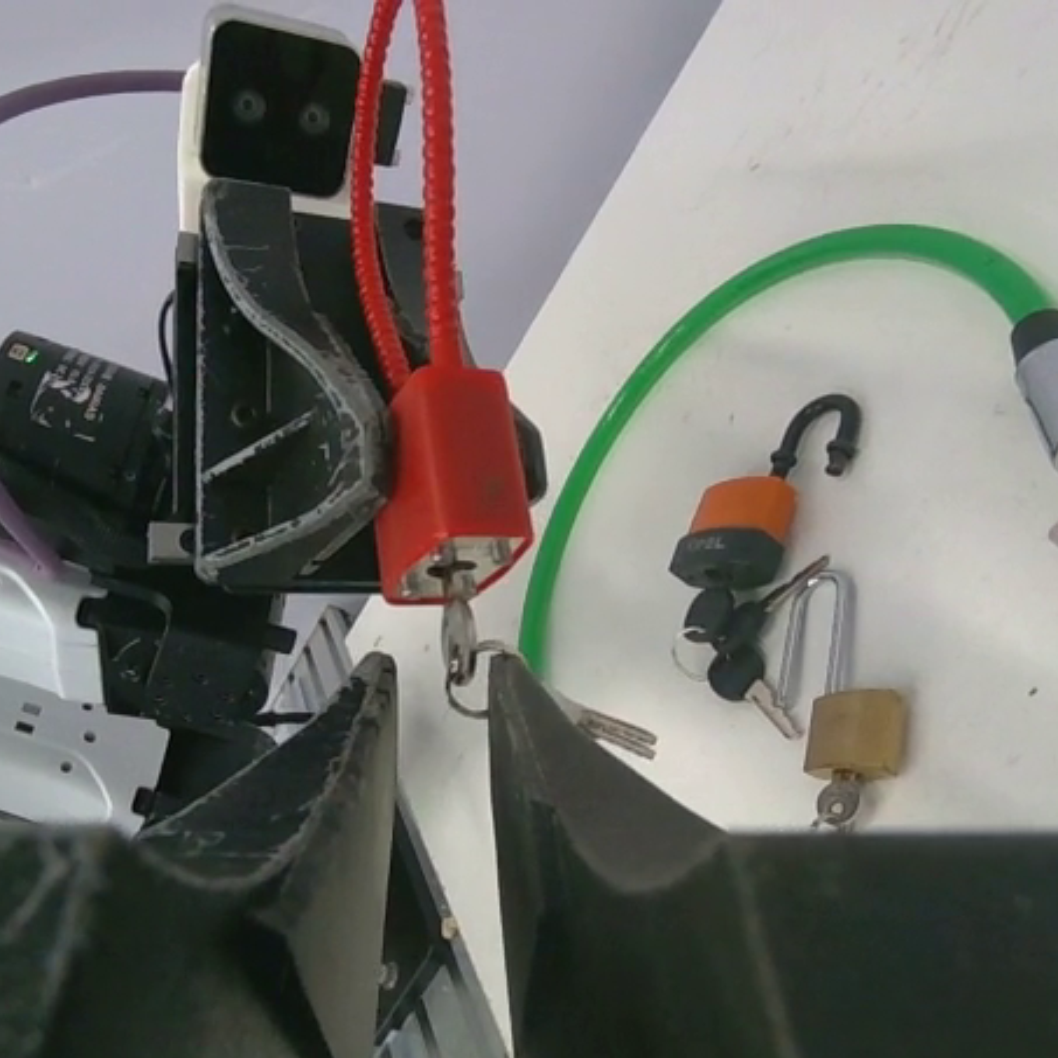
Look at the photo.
Q1. Which side of the image would the rigid red lock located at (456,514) move toward on its way to the key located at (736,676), the left or the right?
A1. right

Q2. To get to the key, which way along the depth axis does the rigid red lock move, closer to the camera or farther from it?
A2. farther

Q3. Using the key as the anchor, which vertical direction in the image is the rigid red lock? Answer up or down.
A3. up

